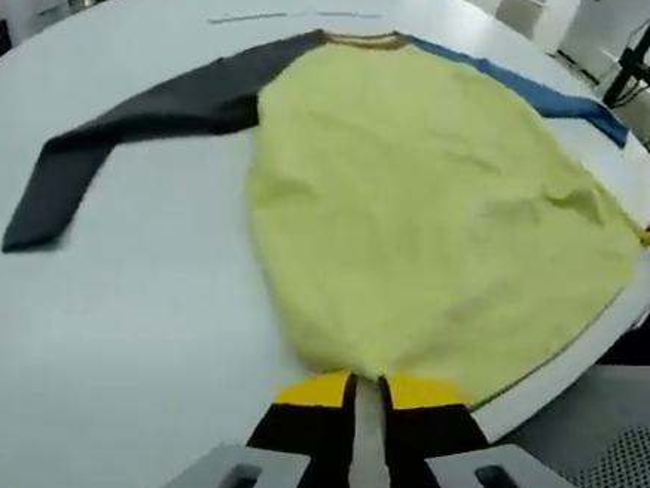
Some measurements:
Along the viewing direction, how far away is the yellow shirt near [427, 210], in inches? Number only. 8
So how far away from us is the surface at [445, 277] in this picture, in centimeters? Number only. 18
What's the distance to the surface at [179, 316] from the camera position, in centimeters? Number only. 16
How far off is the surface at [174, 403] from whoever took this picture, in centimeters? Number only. 13
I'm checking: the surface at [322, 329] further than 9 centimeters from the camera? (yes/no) yes
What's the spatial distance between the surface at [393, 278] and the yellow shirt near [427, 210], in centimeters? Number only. 6
